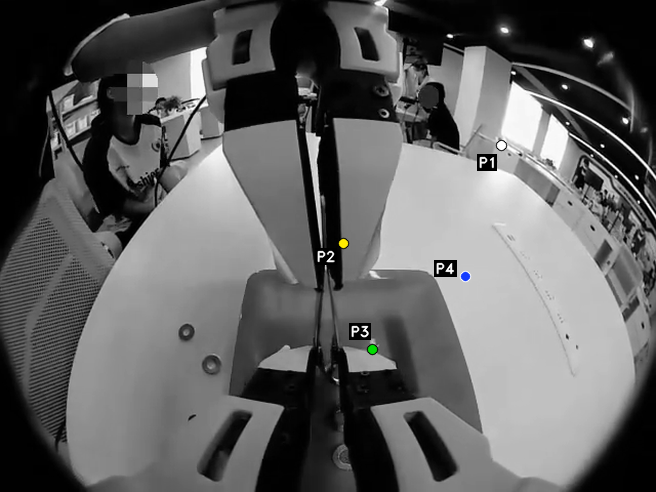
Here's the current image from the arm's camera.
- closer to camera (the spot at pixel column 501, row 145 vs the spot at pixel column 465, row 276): the spot at pixel column 465, row 276
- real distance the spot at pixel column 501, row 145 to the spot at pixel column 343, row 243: 350 centimetres
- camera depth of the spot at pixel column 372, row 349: 15 centimetres
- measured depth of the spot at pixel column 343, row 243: 6 centimetres
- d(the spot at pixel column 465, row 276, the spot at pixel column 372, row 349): 14 centimetres
